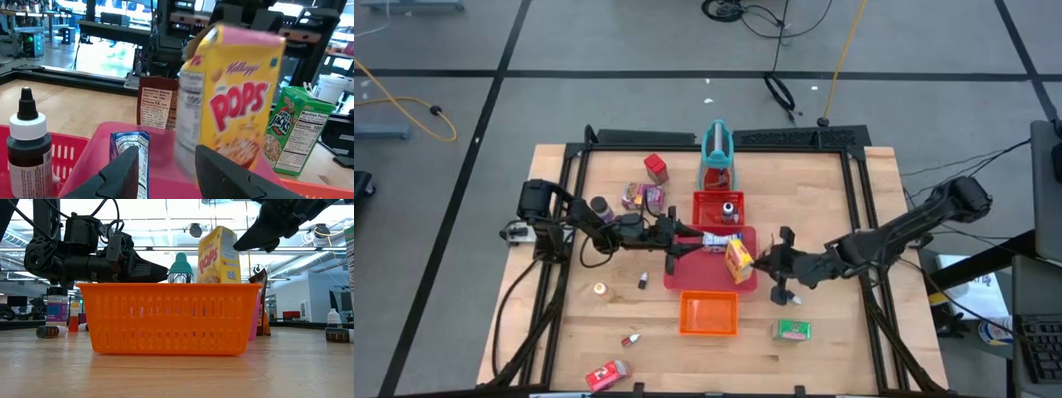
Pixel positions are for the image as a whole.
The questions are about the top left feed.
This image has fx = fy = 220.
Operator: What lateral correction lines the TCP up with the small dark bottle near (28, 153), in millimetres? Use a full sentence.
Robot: The side offset from the fingertips to the small dark bottle near (28, 153) works out to 104 millimetres left.
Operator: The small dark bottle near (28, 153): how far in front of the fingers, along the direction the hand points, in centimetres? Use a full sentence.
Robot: In the gripper's forward direction, the gap from the tips to the small dark bottle near (28, 153) measures 5.6 centimetres.
